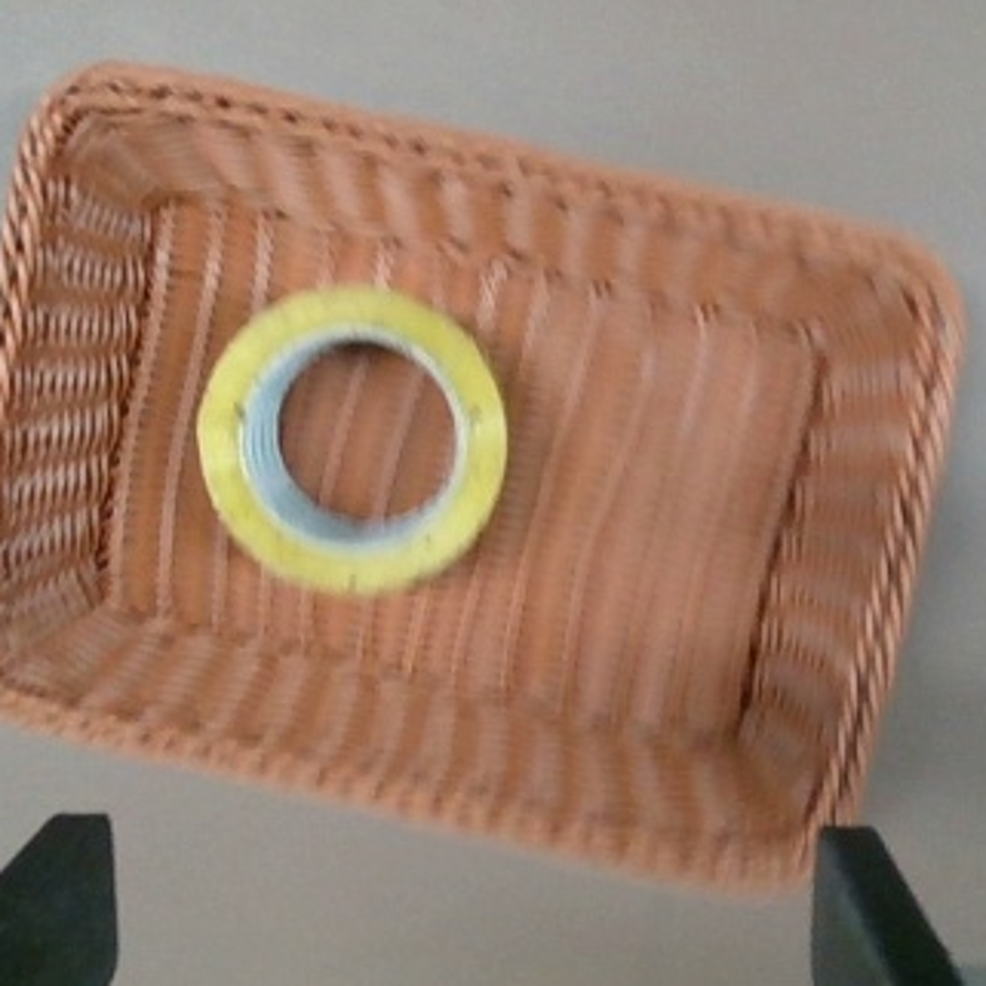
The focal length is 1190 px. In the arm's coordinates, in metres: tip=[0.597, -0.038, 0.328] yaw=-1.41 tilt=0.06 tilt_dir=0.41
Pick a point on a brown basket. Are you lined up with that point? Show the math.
Brown basket: pixel (643, 680)
Spot straight below the gripper: (530, 570)
Error right in the picture ~ 0.045 m
Error up in the picture ~ -0.047 m
Picture right, in the arm's axes = (cos(yaw), sin(yaw)) = (cos(-1.41), sin(-1.41)) = (0.160, -0.987)
Picture up, in the arm's axes = (-sin(yaw), cos(yaw)) = (0.987, 0.160)
Move = error right * picture right + error up * picture up = 0.045 * (0.160, -0.987) + (-0.047) * (0.987, 0.160) = (-0.039, -0.052) m
Target = tip + move = (0.597, -0.038) + (-0.039, -0.052) = (0.558, -0.090) m
Length of the move = sqrt((-0.039)**2 + (-0.052)**2) = 0.065 m
Lined up (within 0.02 m)? 0.065 >= 0.02, so no
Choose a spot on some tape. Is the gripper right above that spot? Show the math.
Tape: pixel (302, 542)
Spot straight below the gripper: (530, 570)
Error right in the picture ~ -0.081 m
Error up in the picture ~ 0.019 m
Picture right, in the arm's axes = (cos(yaw), sin(yaw)) = (cos(-1.41), sin(-1.41)) = (0.160, -0.987)
Picture up, in the arm's axes = (-sin(yaw), cos(yaw)) = (0.987, 0.160)
Move = error right * picture right + error up * picture up = -0.081 * (0.160, -0.987) + 0.019 * (0.987, 0.160) = (0.006, 0.083) m
Target = tip + move = (0.597, -0.038) + (0.006, 0.083) = (0.603, 0.045) m
Length of the move = sqrt(0.006**2 + 0.083**2) = 0.083 m
Lined up (within 0.02 m)? 0.083 >= 0.02, so no
